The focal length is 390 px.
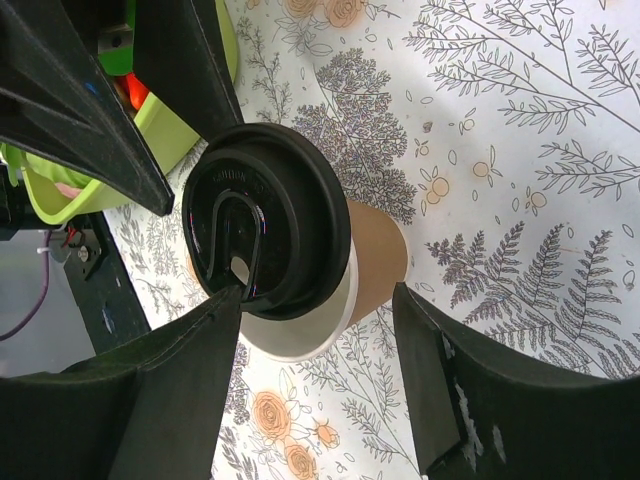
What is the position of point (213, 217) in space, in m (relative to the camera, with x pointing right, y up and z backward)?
(-0.045, 0.011, -0.167)

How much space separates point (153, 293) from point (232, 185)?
0.293 meters

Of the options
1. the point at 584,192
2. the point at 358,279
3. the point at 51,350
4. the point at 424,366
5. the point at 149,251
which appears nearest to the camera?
the point at 424,366

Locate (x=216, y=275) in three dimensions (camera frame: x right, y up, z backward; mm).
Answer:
(-47, -14, -178)

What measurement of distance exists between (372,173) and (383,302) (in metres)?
0.085

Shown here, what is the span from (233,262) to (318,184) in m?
0.057

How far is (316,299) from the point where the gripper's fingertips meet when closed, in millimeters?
8

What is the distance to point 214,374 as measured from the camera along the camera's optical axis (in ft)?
0.376

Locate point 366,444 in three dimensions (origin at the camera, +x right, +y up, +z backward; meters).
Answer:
(0.032, -0.137, -0.267)

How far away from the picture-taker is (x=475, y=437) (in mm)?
72

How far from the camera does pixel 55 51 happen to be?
0.119m

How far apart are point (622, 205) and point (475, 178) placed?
6.9cm

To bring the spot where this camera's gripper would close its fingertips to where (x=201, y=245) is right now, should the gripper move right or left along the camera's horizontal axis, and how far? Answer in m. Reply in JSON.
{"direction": "left", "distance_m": 0.054}

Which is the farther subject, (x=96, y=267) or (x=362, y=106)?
(x=96, y=267)

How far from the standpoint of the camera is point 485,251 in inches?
8.58

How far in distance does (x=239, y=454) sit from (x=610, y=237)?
1.059ft

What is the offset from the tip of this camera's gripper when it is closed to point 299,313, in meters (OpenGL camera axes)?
(-0.007, -0.009, -0.011)

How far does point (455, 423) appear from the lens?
0.082 metres

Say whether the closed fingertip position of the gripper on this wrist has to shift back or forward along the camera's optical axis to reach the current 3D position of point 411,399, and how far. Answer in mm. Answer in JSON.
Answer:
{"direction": "back", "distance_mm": 29}

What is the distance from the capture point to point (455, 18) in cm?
22.2

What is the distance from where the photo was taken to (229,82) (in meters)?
0.176

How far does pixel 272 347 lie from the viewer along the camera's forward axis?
19.3 centimetres

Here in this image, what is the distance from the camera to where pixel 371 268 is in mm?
194

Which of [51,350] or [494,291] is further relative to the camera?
[51,350]

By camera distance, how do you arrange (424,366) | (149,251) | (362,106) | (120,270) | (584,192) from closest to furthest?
1. (424,366)
2. (584,192)
3. (362,106)
4. (149,251)
5. (120,270)

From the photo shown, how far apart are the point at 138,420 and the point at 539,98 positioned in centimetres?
22.2
